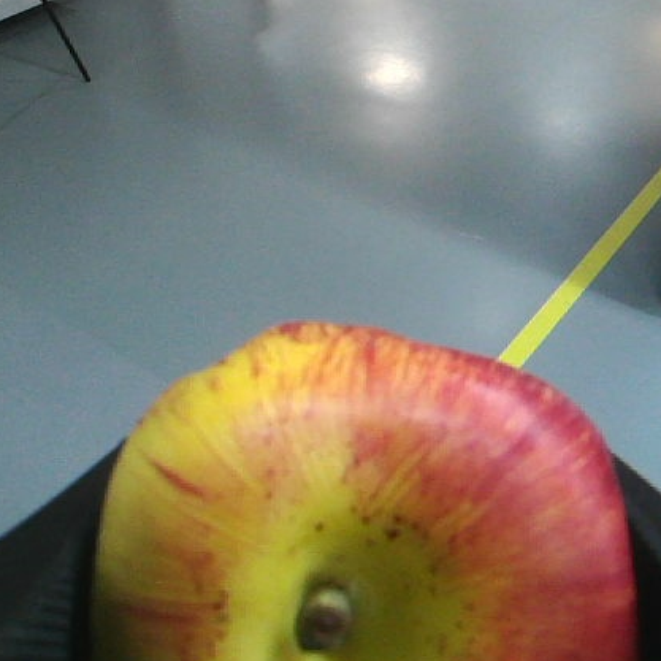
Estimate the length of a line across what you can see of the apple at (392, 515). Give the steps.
Real span ≈ 5.9 cm
Endpoints: (103, 515), (625, 515)
Apparent span = 625 - 103 = 522 px
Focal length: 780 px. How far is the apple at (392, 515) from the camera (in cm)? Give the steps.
Distance from the camera = focal length × real span / apparent span = 780 × 5.9 / 522 = 8.8 cm
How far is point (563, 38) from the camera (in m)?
2.940
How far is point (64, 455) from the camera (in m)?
1.570
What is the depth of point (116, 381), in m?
1.716
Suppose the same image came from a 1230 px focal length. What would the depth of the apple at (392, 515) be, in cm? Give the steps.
Distance from the camera = focal length × real span / apparent span = 1230 × 5.9 / 522 = 13.9 cm
